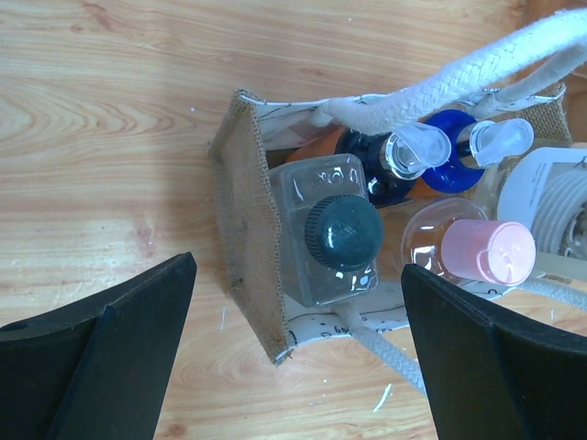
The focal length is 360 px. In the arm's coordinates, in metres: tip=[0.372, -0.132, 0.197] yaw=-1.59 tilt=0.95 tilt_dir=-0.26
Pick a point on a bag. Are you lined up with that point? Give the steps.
Bag: at (284, 320)
Where the gripper would land if lowered vertically: (276, 261)
Offset right in the picture ≈ 0.005 m
Offset up in the picture ≈ -0.029 m
Picture right, in the arm's axes = (cos(yaw), sin(yaw)) = (cos(-1.59), sin(-1.59)) = (-0.019, -1.000)
Picture up, in the arm's axes = (-sin(yaw), cos(yaw)) = (1.000, -0.019)
Move = offset right * picture right + offset up * picture up = 0.005 * (-0.019, -1.000) + (-0.029) * (1.000, -0.019) = (-0.029, -0.004) m
New position = tip + move = (0.372, -0.132) + (-0.029, -0.004) = (0.343, -0.136) m
Distance to move = sqrt((-0.029)^2 + (-0.004)^2) = 0.029 m
Lined up (within 0.02 m)? 0.029 >= 0.02, so no
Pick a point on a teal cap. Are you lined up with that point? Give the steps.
Teal cap: at (343, 224)
Where the gripper would land if lowered vertically: (276, 261)
Offset right in the picture ≈ 0.022 m
Offset up in the picture ≈ 0.018 m
Picture right, in the arm's axes = (cos(yaw), sin(yaw)) = (cos(-1.59), sin(-1.59)) = (-0.019, -1.000)
Picture up, in the arm's axes = (-sin(yaw), cos(yaw)) = (1.000, -0.019)
Move = offset right * picture right + offset up * picture up = 0.022 * (-0.019, -1.000) + 0.018 * (1.000, -0.019) = (0.018, -0.022) m
New position = tip + move = (0.372, -0.132) + (0.018, -0.022) = (0.390, -0.154) m
Distance to move = sqrt(0.018^2 + (-0.022)^2) = 0.028 m
Lined up (within 0.02 m)? 0.028 >= 0.02, so no
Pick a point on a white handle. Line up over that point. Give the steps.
White handle: at (561, 32)
Where the gripper would land if lowered vertically: (276, 261)
Offset right in the picture ≈ 0.055 m
Offset up in the picture ≈ 0.073 m
Picture right, in the arm's axes = (cos(yaw), sin(yaw)) = (cos(-1.59), sin(-1.59)) = (-0.019, -1.000)
Picture up, in the arm's axes = (-sin(yaw), cos(yaw)) = (1.000, -0.019)
Move = offset right * picture right + offset up * picture up = 0.055 * (-0.019, -1.000) + 0.073 * (1.000, -0.019) = (0.072, -0.056) m
New position = tip + move = (0.372, -0.132) + (0.072, -0.056) = (0.444, -0.188) m
Distance to move = sqrt(0.072^2 + (-0.056)^2) = 0.091 m
Lined up to begin with (within 0.02 m)? 0.091 >= 0.02, so no
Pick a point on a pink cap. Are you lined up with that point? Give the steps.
Pink cap: at (480, 249)
Where the gripper would land if lowered vertically: (276, 261)
Offset right in the picture ≈ 0.083 m
Offset up in the picture ≈ 0.009 m
Picture right, in the arm's axes = (cos(yaw), sin(yaw)) = (cos(-1.59), sin(-1.59)) = (-0.019, -1.000)
Picture up, in the arm's axes = (-sin(yaw), cos(yaw)) = (1.000, -0.019)
Move = offset right * picture right + offset up * picture up = 0.083 * (-0.019, -1.000) + 0.009 * (1.000, -0.019) = (0.007, -0.083) m
New position = tip + move = (0.372, -0.132) + (0.007, -0.083) = (0.379, -0.215) m
Distance to move = sqrt(0.007^2 + (-0.083)^2) = 0.083 m
Lined up (within 0.02 m)? 0.083 >= 0.02, so no
